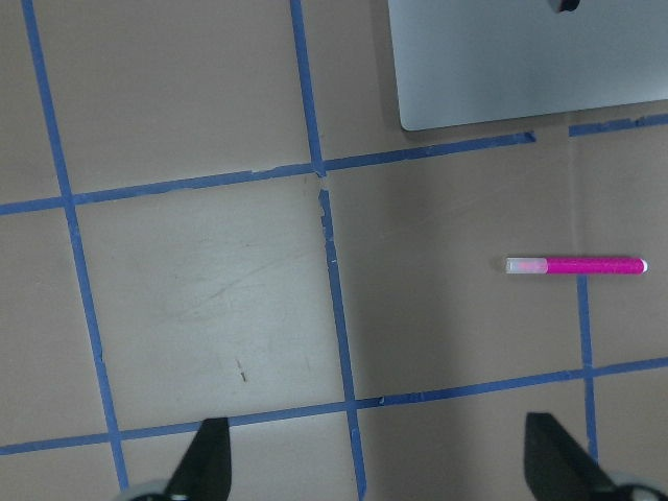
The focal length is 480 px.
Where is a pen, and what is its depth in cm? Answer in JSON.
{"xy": [576, 266], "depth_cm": 46.4}
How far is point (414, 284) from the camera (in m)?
0.475
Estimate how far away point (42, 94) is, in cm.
44.5
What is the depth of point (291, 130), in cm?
45.3
